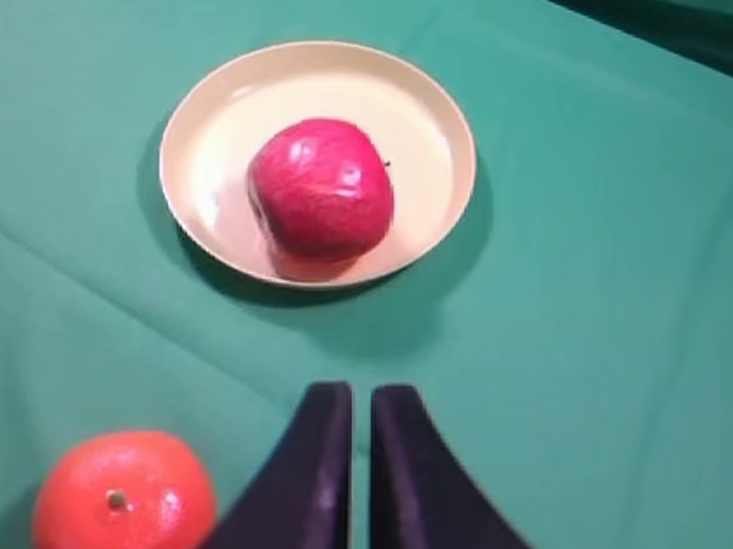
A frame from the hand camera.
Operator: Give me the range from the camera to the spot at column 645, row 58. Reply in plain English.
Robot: Looks like 54.4 cm.
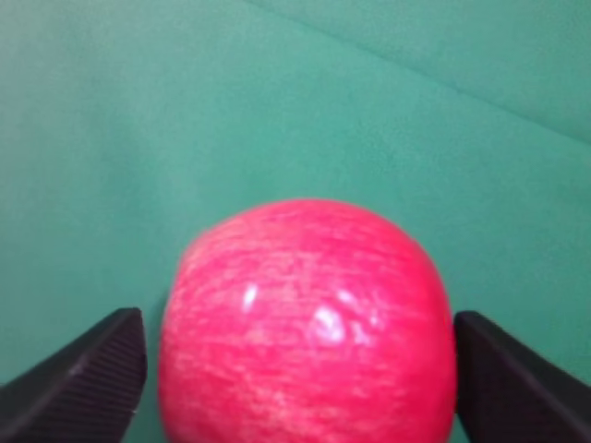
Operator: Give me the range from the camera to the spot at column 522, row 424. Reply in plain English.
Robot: Looks like 8.6 cm.
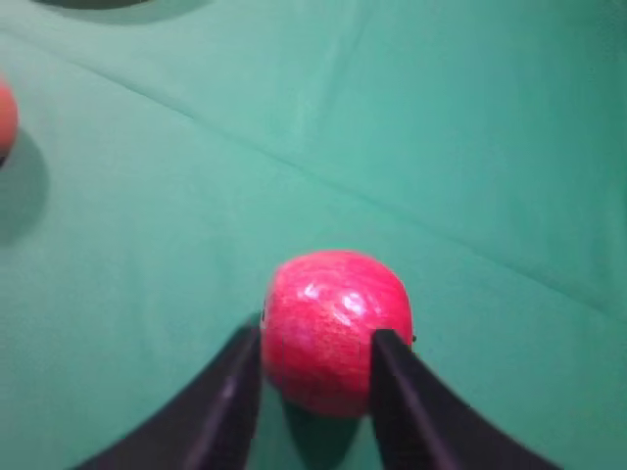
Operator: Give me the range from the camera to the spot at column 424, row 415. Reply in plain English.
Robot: Looks like 8.0 cm.
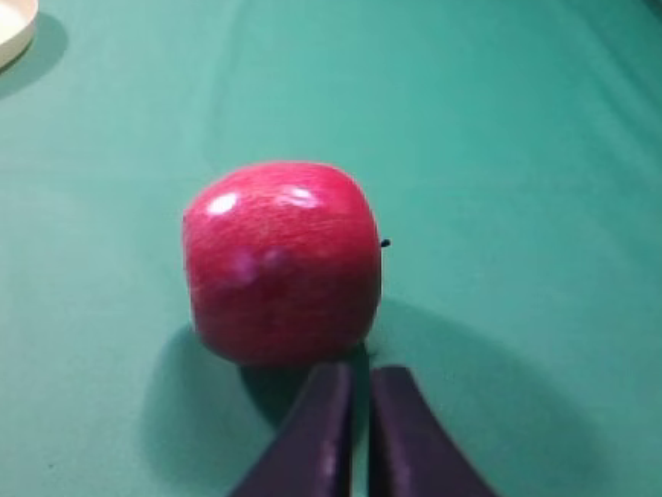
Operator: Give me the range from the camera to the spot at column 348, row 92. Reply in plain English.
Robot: Looks like 46.3 cm.
